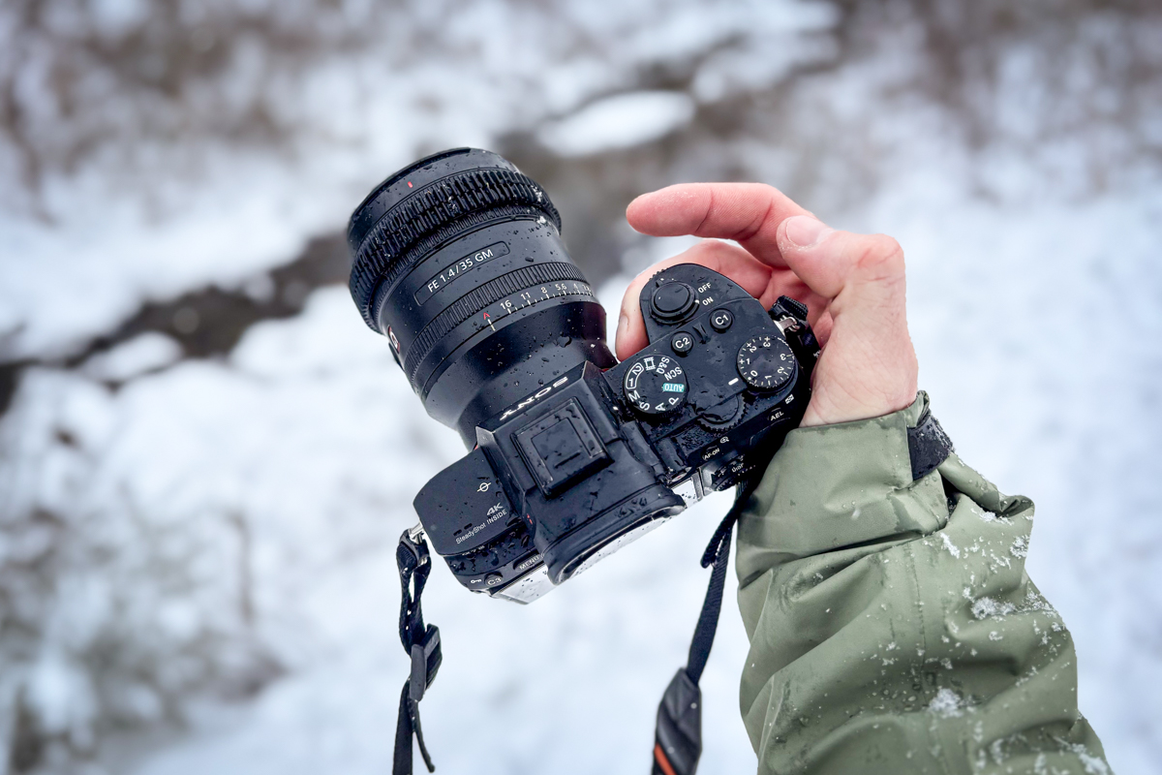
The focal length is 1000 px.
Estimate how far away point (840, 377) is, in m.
0.301
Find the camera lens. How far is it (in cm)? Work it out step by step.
Pixel: (471, 285)
Endpoints: (403, 169), (531, 391)
Apparent span = √((531 − 403)² + (391 − 169)²) = 256 px
Real span ≈ 8.3 cm
Depth = focal length × real span / apparent span = 1000 × 8.3 / 256 = 32.4 cm
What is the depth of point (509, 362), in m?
0.319
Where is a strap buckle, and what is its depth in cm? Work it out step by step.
Pixel: (424, 663)
Endpoints: (414, 700), (434, 624)
Apparent span = √((434 − 414)² + (700 − 624)²) = 79 px
Real span ≈ 2.5 cm
Depth = focal length × real span / apparent span = 1000 × 2.5 / 79 = 31.6 cm
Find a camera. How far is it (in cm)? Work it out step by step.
Pixel: (560, 376)
Endpoints: (351, 222), (727, 487)
Apparent span = √((727 − 351)² + (487 − 222)²) = 460 px
Real span ≈ 14.1 cm
Depth = focal length × real span / apparent span = 1000 × 14.1 / 460 = 30.7 cm
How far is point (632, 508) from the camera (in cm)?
28.3
